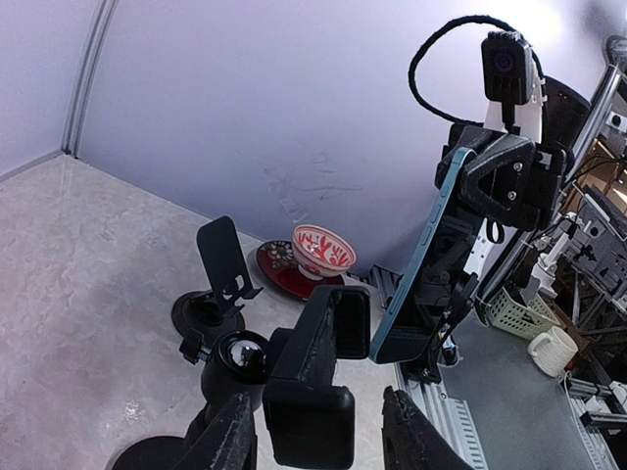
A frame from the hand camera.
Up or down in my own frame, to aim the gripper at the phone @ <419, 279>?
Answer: Down.
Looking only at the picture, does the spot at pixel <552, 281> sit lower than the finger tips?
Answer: No.
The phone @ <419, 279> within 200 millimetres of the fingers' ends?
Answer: Yes.
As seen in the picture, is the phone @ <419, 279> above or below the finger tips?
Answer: Above.
